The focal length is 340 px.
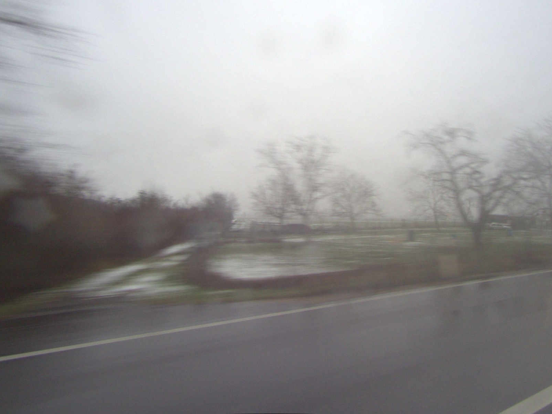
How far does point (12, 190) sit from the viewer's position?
30.8ft

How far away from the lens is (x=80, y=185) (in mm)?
10966

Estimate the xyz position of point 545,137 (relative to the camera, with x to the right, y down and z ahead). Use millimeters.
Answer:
(23381, -5800, 29598)

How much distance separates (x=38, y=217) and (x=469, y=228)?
26.4m

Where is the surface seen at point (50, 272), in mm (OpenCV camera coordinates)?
(-7366, 2043, 11034)

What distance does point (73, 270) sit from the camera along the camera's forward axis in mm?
12067

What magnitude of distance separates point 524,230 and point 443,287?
42.8ft

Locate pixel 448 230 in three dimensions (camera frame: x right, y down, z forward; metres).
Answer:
(4.71, 0.61, 9.30)

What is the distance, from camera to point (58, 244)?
11497 millimetres

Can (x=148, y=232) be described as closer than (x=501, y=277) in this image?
No

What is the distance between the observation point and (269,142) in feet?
94.4

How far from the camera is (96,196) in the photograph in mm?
13232

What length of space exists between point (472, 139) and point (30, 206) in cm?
2679

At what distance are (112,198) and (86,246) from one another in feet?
13.4

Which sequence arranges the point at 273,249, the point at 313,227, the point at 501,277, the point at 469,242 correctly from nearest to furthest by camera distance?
the point at 501,277
the point at 273,249
the point at 469,242
the point at 313,227

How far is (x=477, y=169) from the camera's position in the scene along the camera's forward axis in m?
23.8

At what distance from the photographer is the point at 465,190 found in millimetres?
25165

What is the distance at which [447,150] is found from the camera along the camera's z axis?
85.4ft

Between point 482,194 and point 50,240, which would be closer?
point 50,240

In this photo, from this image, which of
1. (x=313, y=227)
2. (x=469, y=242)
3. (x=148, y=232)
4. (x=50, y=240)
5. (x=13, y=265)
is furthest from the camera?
(x=313, y=227)

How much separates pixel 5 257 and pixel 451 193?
26.6 m

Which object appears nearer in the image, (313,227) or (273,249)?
(273,249)

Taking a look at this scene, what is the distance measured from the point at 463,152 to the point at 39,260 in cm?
2549
